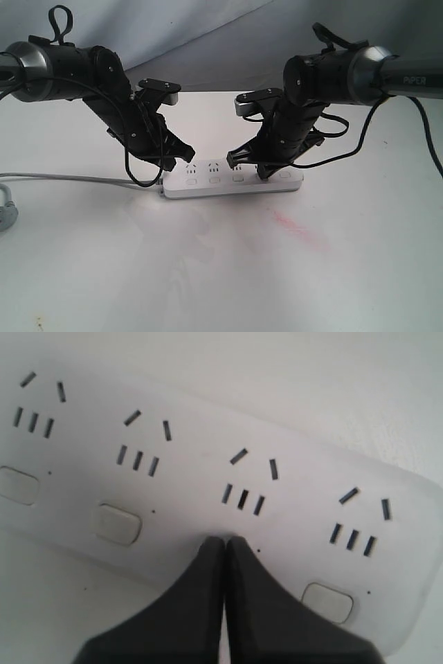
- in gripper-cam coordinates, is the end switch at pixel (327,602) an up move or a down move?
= down
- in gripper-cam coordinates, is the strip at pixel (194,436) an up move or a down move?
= up
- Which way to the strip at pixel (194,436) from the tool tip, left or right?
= left
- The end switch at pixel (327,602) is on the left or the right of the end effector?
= right
